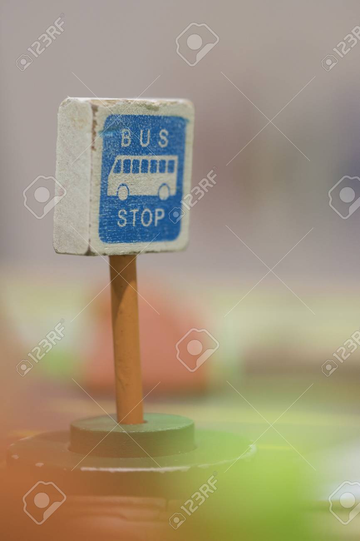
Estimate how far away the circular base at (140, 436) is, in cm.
55.6
